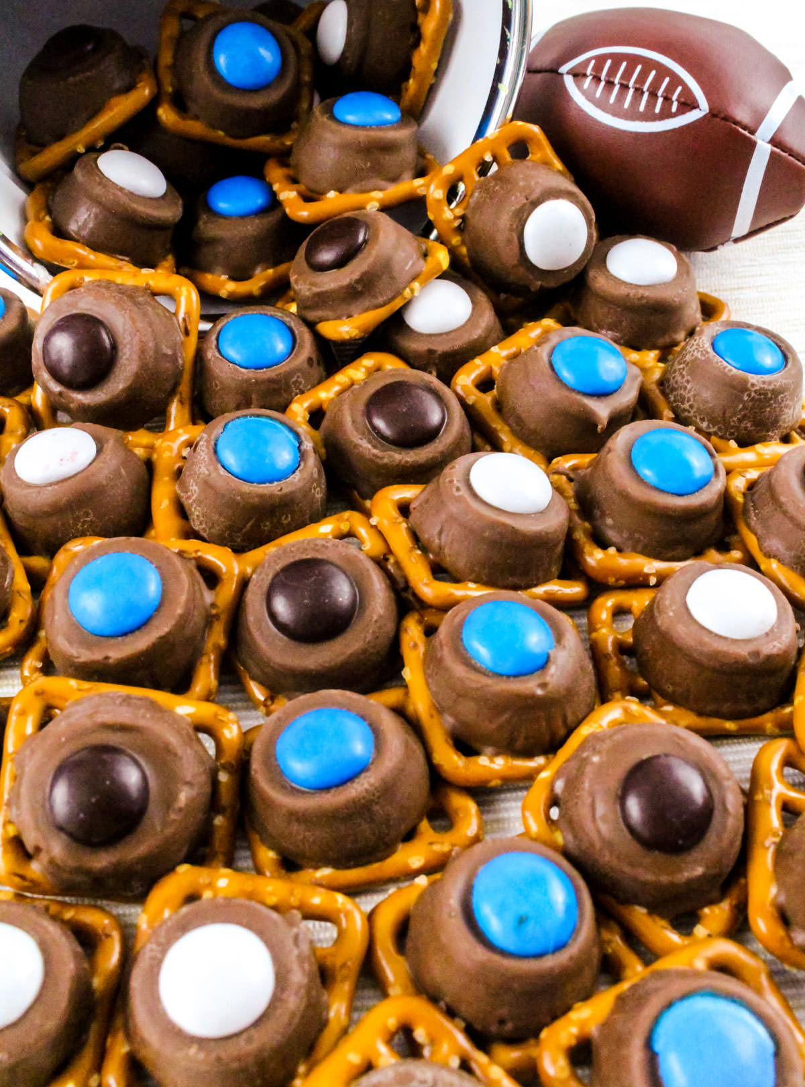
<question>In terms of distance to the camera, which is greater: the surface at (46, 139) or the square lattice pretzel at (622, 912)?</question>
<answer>the surface at (46, 139)</answer>
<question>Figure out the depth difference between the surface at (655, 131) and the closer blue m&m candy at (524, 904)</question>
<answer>7.6 cm</answer>
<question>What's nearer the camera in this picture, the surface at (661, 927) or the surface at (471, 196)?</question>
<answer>the surface at (661, 927)</answer>
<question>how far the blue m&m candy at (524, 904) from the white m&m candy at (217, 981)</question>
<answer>3.6 cm</answer>
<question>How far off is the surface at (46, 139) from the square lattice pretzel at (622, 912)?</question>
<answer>16.0 cm</answer>
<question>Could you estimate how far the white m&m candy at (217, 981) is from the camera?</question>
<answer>16.7 cm</answer>
